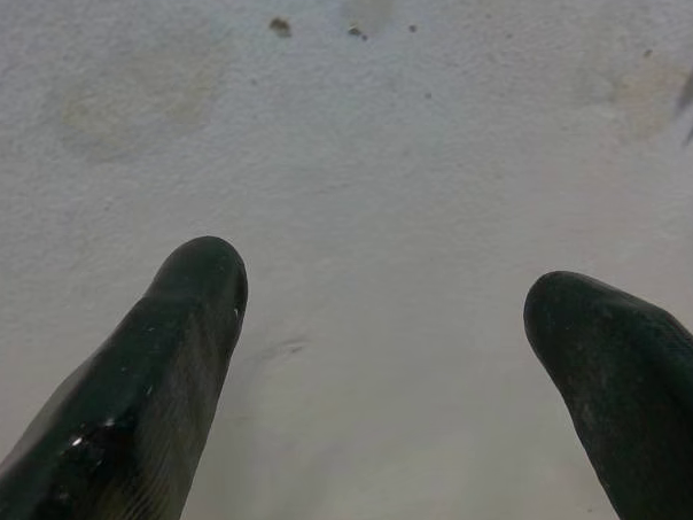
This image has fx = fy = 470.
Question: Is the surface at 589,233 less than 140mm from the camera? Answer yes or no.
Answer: No

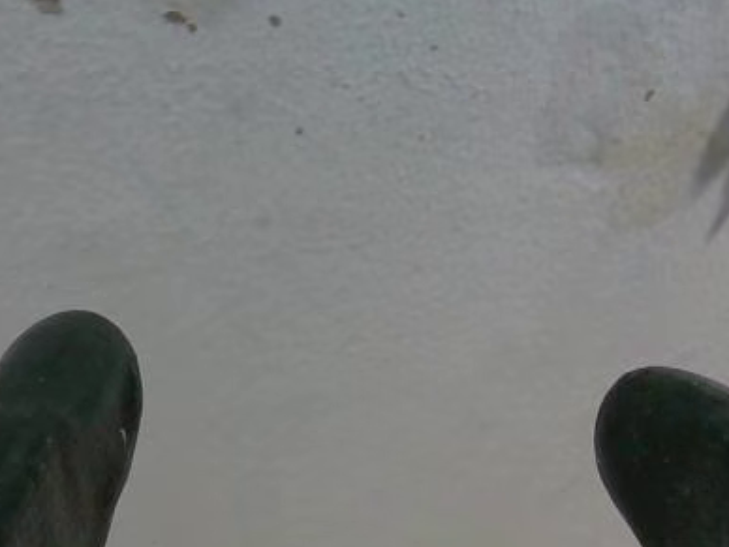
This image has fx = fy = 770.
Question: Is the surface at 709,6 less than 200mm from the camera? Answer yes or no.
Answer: No

